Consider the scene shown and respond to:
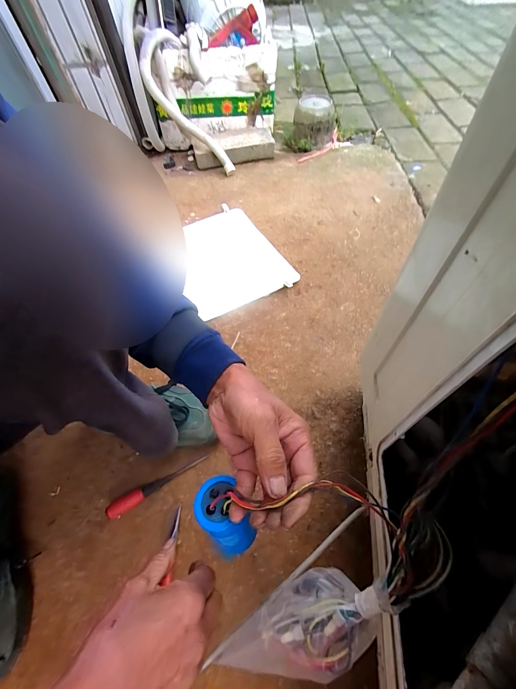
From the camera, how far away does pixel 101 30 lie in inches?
37.84

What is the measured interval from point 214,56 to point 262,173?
369mm

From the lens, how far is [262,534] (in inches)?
17.19

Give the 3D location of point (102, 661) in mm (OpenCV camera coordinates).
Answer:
(-109, 221, 201)

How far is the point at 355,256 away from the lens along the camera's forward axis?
2.628 ft

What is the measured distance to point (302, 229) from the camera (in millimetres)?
900

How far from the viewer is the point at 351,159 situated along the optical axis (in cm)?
111.7

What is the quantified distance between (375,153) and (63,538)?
1.45m

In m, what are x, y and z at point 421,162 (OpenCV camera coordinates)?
(0.589, -0.654, 1.036)

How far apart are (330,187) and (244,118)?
0.47m

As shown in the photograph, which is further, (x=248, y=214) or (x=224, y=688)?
(x=248, y=214)

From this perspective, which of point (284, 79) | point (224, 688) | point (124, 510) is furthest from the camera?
point (284, 79)

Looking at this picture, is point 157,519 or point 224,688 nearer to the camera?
point 224,688

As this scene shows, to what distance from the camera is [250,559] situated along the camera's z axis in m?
0.42

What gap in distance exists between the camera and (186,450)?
20.08 inches

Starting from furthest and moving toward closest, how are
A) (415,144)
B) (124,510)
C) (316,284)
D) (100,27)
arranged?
(415,144) > (100,27) > (316,284) > (124,510)

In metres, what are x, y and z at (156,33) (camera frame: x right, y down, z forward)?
(-0.331, -1.015, 0.940)

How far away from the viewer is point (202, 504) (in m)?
0.28

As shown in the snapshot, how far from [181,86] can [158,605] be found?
54.46 inches

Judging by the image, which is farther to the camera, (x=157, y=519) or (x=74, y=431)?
(x=74, y=431)

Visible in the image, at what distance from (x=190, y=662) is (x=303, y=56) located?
9.246 feet

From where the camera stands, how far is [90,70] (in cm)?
101.2

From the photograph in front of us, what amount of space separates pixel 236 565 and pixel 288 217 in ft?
3.00
